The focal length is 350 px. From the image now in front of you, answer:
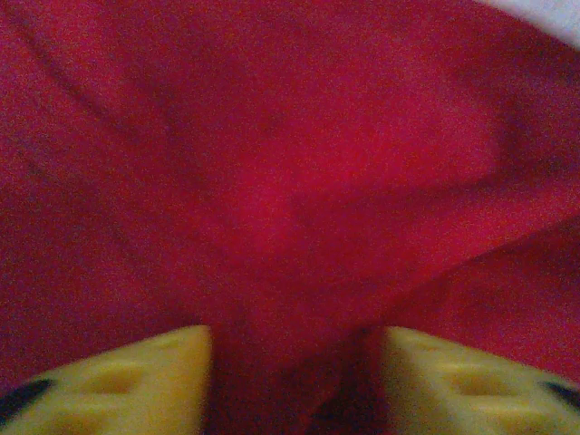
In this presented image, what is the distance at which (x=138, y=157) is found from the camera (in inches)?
4.54

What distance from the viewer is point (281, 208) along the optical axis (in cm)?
10.5

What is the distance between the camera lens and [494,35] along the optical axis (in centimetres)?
12.9

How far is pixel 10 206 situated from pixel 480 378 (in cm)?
14.0

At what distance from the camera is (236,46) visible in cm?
11.8

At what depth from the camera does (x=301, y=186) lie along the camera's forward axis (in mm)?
106

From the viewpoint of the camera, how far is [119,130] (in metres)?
0.118

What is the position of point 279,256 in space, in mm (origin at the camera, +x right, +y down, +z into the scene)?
(-3, 11, 103)

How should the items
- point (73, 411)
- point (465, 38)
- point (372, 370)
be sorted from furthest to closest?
point (465, 38) → point (372, 370) → point (73, 411)

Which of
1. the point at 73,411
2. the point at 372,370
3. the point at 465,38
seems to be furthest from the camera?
the point at 465,38

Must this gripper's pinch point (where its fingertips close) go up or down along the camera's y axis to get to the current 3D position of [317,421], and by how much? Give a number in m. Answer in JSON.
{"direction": "down", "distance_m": 0.021}

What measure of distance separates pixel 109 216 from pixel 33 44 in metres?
0.071

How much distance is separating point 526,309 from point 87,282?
131 millimetres

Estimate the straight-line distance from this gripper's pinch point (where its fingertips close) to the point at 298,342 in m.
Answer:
0.005

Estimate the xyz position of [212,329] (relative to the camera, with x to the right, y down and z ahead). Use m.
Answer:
(-0.022, 0.032, 0.100)

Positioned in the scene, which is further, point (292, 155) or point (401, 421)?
point (292, 155)

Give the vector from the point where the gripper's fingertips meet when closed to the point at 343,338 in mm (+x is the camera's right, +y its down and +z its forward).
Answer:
(14, 0, 6)

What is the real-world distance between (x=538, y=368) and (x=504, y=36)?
0.373 ft

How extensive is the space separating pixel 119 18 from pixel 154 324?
10.7 centimetres

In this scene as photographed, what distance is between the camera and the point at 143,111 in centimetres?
11.8

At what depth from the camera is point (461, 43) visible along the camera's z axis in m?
0.127

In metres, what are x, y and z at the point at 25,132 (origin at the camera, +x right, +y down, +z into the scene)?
(-0.090, -0.029, 0.119)

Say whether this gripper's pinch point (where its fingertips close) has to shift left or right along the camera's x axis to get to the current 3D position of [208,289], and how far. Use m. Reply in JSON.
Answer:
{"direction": "left", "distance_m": 0.025}

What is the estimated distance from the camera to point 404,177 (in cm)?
10.5

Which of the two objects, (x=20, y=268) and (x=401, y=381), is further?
(x=20, y=268)

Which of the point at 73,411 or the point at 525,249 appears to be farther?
the point at 525,249

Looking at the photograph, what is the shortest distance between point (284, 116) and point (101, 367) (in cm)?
8.3
